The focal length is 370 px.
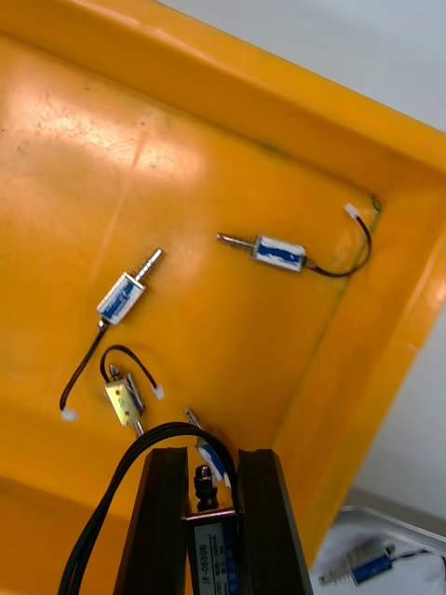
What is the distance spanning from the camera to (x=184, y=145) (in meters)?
0.220

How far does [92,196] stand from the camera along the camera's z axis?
0.728 ft

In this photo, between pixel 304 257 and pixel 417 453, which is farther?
pixel 417 453

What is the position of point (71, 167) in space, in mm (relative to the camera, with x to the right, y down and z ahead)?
(-93, -80, 219)

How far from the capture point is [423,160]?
163 millimetres

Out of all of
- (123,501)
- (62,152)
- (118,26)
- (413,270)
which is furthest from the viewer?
(123,501)

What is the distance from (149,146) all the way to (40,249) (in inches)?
3.67

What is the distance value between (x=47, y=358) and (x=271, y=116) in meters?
0.199

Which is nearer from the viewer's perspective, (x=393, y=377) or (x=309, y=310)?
(x=393, y=377)

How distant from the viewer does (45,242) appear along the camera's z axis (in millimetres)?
225

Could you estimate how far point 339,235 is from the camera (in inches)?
9.17

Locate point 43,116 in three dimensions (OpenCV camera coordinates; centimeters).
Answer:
(-10.8, -10.9, 21.3)

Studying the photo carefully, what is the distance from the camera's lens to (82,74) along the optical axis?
8.28 inches

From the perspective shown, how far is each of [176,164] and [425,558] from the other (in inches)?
12.92

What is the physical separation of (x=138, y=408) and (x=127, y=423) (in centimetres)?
1.1

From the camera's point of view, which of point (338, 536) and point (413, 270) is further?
point (338, 536)

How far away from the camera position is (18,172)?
21.7cm

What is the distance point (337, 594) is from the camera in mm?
274

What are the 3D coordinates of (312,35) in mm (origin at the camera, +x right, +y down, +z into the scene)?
(54, -157, 215)

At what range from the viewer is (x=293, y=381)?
247 millimetres

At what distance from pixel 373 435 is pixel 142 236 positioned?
170mm

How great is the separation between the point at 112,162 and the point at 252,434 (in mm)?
199

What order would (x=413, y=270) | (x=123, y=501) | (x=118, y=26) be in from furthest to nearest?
(x=123, y=501), (x=413, y=270), (x=118, y=26)
